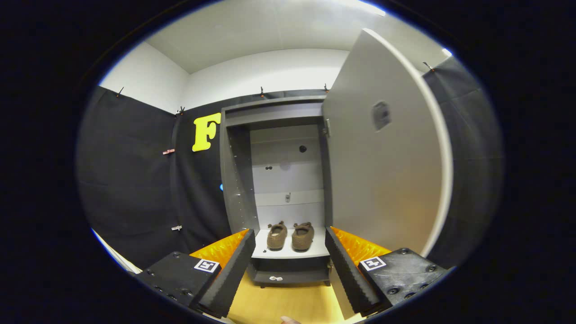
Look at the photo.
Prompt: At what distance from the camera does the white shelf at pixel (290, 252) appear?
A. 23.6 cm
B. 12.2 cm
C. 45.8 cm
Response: C

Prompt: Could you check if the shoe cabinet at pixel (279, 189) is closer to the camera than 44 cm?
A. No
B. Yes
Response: A

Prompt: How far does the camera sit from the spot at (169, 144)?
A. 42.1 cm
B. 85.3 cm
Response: B

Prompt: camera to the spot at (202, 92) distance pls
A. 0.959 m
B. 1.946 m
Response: A

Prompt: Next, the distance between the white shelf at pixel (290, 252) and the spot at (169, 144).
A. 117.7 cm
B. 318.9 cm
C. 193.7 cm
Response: A

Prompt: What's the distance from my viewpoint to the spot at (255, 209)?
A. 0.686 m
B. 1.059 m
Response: A

